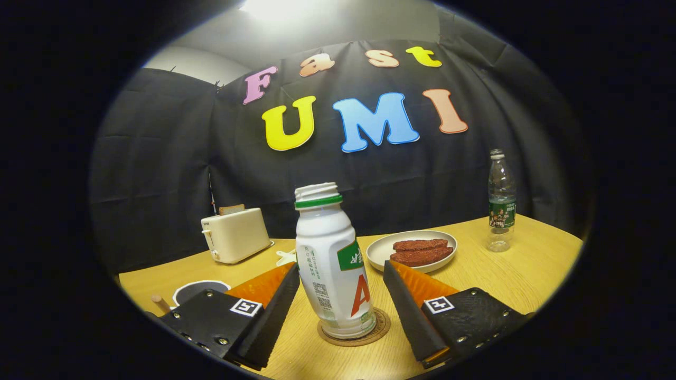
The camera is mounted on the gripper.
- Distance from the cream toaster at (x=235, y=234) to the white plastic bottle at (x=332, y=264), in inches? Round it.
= 17
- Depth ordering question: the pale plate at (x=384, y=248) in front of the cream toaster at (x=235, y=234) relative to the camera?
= yep
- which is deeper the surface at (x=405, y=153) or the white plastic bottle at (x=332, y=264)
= surface at (x=405, y=153)
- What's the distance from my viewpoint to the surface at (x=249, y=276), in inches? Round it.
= 12
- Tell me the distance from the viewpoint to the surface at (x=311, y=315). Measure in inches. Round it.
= 7
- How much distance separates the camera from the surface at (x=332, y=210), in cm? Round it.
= 12
